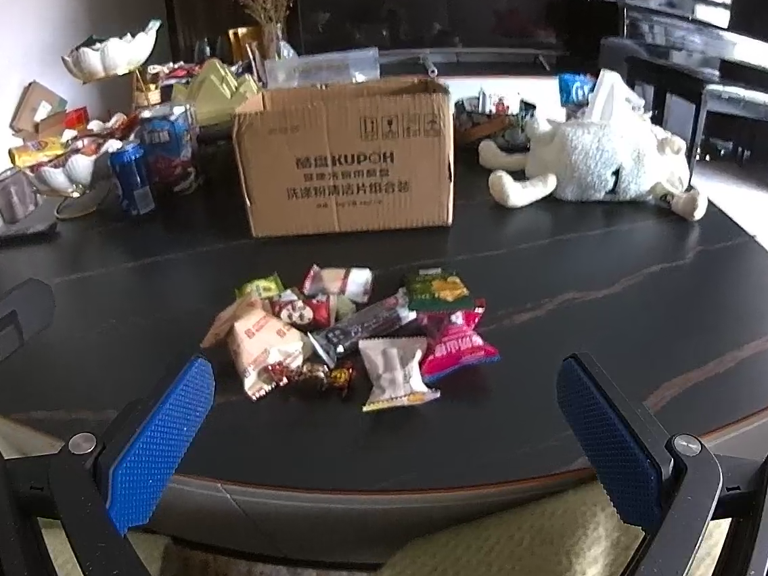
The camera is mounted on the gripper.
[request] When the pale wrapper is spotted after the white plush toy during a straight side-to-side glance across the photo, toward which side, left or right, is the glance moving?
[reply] left
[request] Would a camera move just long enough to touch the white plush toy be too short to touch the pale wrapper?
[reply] no
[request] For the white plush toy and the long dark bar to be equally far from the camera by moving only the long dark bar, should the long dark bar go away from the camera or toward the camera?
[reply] away from the camera
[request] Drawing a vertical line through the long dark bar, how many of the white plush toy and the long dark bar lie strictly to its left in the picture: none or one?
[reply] none
